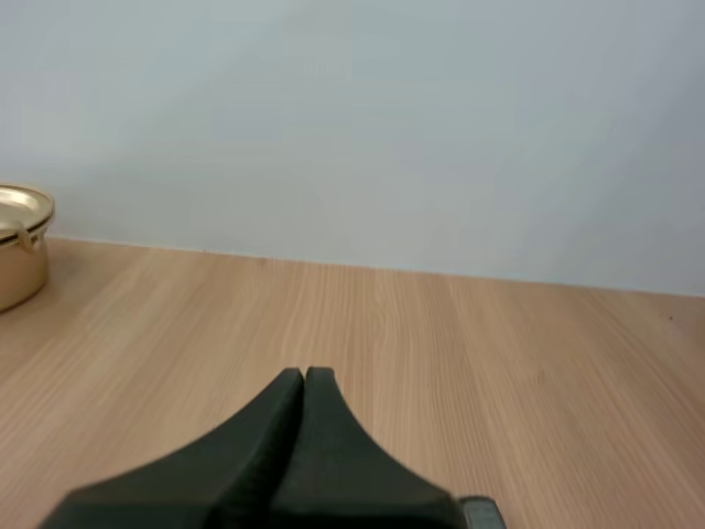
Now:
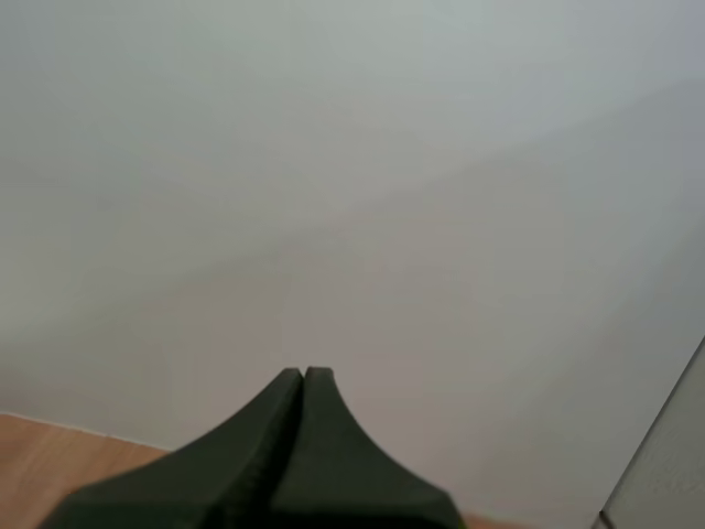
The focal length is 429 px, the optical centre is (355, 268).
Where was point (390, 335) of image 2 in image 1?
[471, 81]
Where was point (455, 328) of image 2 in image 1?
[545, 59]
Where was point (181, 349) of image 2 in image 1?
[255, 140]
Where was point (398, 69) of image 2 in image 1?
out of view
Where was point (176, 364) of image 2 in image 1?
[253, 158]
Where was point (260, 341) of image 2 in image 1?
[333, 113]
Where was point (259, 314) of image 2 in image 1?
[327, 81]
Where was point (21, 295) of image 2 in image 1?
[93, 108]
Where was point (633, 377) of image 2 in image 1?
out of view
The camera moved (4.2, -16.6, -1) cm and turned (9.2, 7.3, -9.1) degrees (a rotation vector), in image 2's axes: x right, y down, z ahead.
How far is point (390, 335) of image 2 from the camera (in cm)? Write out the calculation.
Same point in image 1: (471, 81)
Lens distortion: small
Corrected for the turn = (471, 81) rotated by (-9.2, -7.3, 9.1) degrees = (430, 177)
Parallax in y = 177 - 335 = -158 px
Pixels from centre = 177 - 268 = -91 px
Depth = (focal length · move down - pixels from centre · move ahead) / parallax = (429 · (-16.6) - (-91) · (-1)) / (-158) = (-7121.4 - 91) / (-158) = -7212.4 / (-158) = 45.6 cm
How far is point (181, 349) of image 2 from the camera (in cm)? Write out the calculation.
Same point in image 1: (255, 140)
Lens distortion: small
Corrected for the turn = (255, 140) rotated by (-9.2, -7.3, 9.1) degrees = (217, 191)
Parallax in y = 191 - 349 = -158 px
Pixels from centre = 191 - 268 = -77 px
Depth = (focal length · move down - pixels from centre · move ahead) / parallax = (429 · (-16.6) - (-77) · (-1)) / (-158) = (-7121.4 - 77) / (-158) = -7198.4 / (-158) = 45.6 cm
